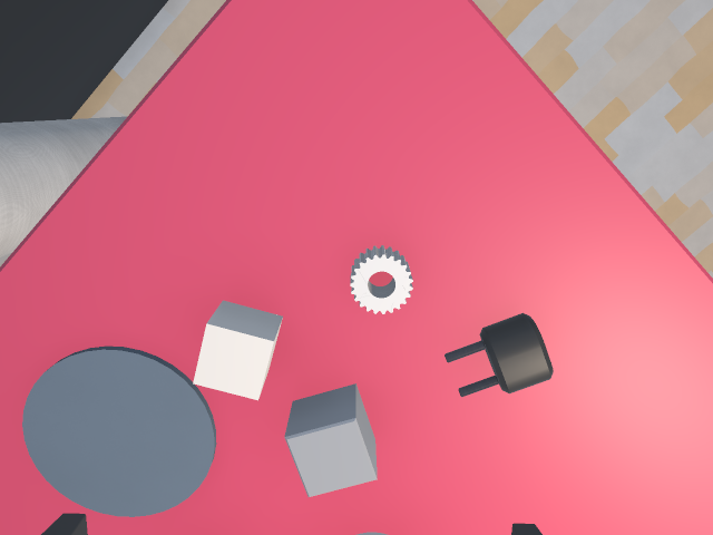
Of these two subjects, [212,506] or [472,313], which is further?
[212,506]

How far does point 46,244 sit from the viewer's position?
25.4 centimetres

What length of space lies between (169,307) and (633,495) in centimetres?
25.5

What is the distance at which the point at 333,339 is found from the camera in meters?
0.27

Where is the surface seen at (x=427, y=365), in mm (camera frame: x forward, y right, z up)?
(270, 34, -47)

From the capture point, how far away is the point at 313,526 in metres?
0.30

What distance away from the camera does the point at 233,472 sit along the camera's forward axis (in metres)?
0.29

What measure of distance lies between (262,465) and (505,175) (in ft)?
0.61

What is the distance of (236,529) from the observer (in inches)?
11.72

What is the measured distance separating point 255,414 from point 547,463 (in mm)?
151

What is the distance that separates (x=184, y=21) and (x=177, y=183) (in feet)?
3.20

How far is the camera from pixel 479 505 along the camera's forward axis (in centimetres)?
29.2

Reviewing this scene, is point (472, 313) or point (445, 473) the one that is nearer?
point (472, 313)

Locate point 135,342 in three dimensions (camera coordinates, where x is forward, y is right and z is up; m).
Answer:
(0.267, -0.106, -0.036)

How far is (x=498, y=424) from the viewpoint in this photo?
0.28m

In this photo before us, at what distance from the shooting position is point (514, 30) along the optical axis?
108.1 cm

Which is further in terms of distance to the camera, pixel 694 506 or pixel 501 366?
pixel 694 506
